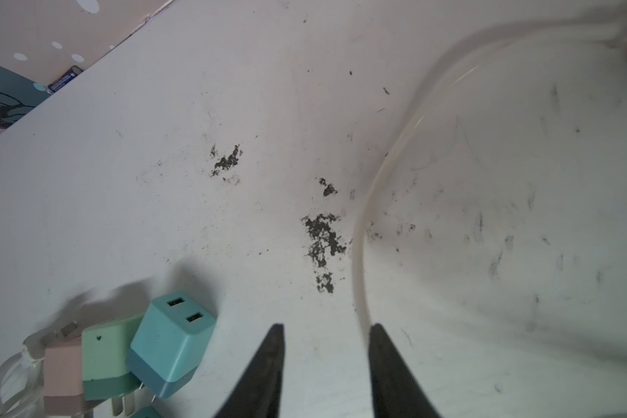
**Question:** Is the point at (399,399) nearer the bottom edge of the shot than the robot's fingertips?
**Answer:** Yes.

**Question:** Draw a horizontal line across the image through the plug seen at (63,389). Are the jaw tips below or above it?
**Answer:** Above.

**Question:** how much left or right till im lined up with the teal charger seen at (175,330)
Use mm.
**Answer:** 94 mm to the left.

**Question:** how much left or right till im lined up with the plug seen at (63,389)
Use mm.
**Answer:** 188 mm to the left.

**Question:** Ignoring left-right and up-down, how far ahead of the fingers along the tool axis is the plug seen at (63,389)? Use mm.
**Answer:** Approx. 39 mm.

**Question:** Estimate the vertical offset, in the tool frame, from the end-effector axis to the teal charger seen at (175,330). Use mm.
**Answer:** 54 mm down.

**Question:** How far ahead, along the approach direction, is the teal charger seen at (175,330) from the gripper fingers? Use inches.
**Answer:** Approx. 1.7 in.

